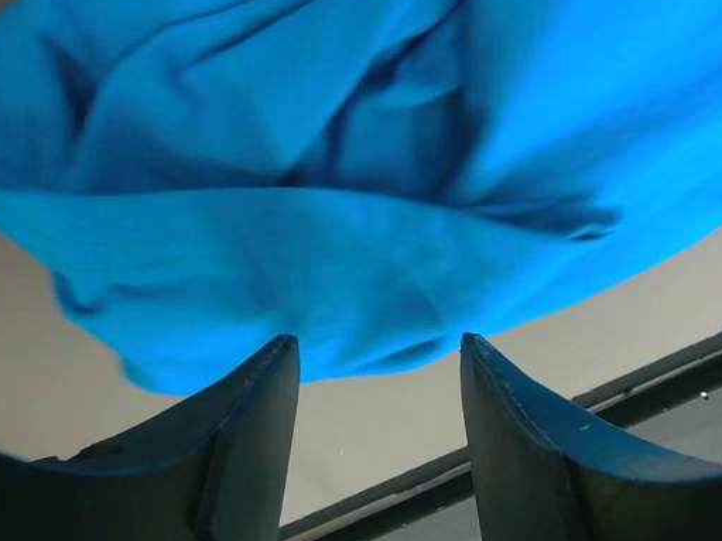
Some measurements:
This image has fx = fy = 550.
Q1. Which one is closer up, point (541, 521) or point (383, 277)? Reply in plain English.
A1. Of point (541, 521) and point (383, 277), the one in front from the camera's view is point (541, 521).

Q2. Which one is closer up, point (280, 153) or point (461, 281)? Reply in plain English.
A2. Of point (280, 153) and point (461, 281), the one in front from the camera's view is point (280, 153).

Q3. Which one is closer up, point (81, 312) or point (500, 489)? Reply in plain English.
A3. Of point (81, 312) and point (500, 489), the one in front from the camera's view is point (500, 489).

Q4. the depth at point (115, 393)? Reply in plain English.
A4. The estimated depth of point (115, 393) from the camera is 20.5 cm.

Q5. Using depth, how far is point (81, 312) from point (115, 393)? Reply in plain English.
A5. Measured in 3D, the distance from point (81, 312) to point (115, 393) is 4.5 cm.

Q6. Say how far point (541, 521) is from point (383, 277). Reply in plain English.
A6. Point (383, 277) lies at a distance from point (541, 521) of about 11.8 cm.

